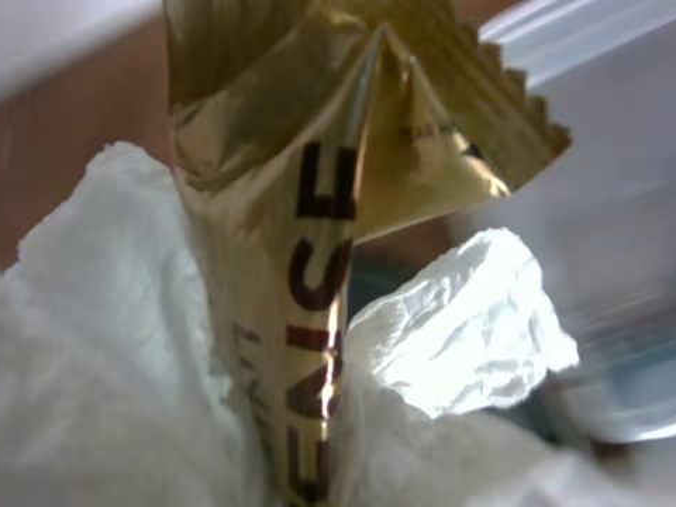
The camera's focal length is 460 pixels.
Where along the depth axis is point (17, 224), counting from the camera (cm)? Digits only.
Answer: 33.4
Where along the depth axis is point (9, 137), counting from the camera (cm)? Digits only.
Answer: 33.1
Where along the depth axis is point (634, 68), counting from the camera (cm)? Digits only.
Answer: 26.3
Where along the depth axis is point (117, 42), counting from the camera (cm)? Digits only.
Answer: 31.6
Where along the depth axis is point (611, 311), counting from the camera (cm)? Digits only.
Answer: 27.1
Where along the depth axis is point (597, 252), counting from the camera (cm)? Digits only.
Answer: 27.1
